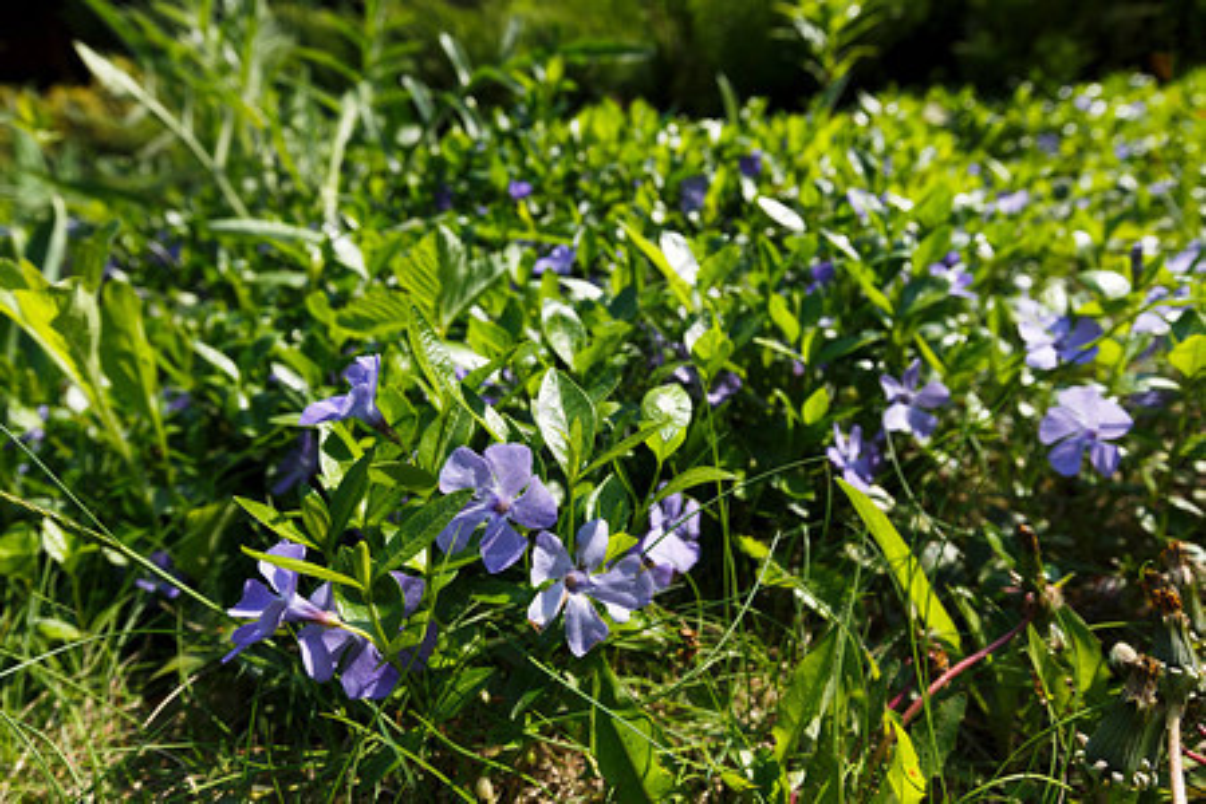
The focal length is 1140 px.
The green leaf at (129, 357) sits 36.5 centimeters from the camera.
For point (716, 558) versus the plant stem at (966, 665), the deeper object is point (716, 558).
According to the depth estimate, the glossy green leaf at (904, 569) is 28.4 centimeters from the camera.
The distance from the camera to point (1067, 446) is 32.1 centimeters.
